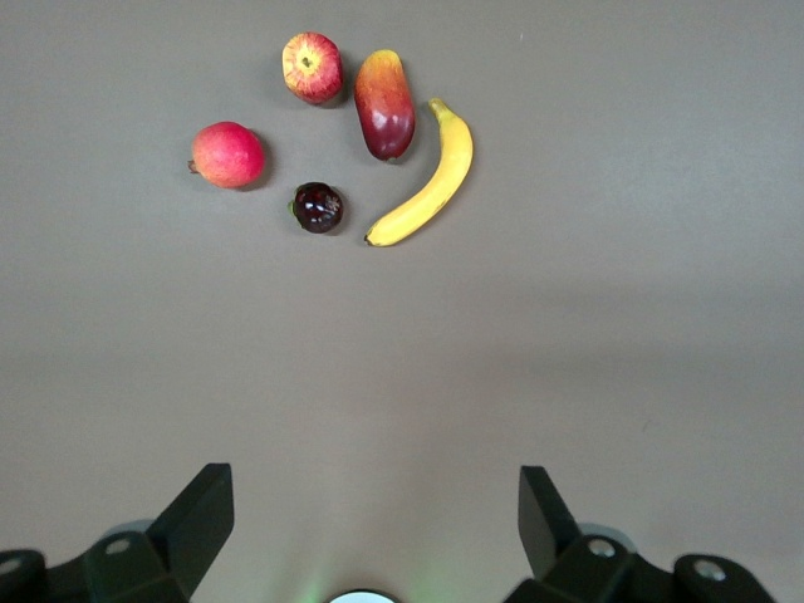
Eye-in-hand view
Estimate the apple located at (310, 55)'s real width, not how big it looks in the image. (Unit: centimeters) roughly 6.5 centimeters
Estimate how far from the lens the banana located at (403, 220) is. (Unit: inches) Roughly 22.9 inches from the viewpoint.
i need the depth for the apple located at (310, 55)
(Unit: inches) It's roughly 20.8 inches from the lens.
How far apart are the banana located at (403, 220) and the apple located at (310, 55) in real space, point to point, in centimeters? I'd say 20.6 centimeters.
